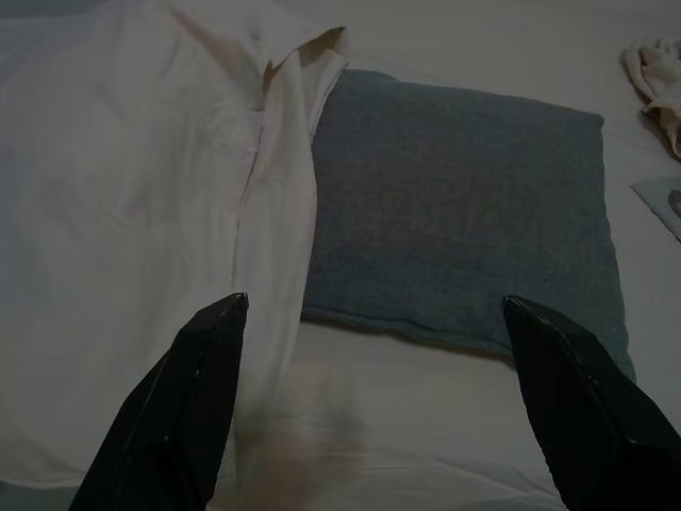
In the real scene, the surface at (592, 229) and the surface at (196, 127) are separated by 28.1 cm, point to point.
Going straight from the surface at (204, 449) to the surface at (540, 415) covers 6.8 cm.
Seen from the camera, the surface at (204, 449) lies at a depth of 7.7 cm.
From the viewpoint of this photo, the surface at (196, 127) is 26.5 cm away.
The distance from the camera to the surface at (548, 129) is 35.8 cm.
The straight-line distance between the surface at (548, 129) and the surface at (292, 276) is 24.9 cm.
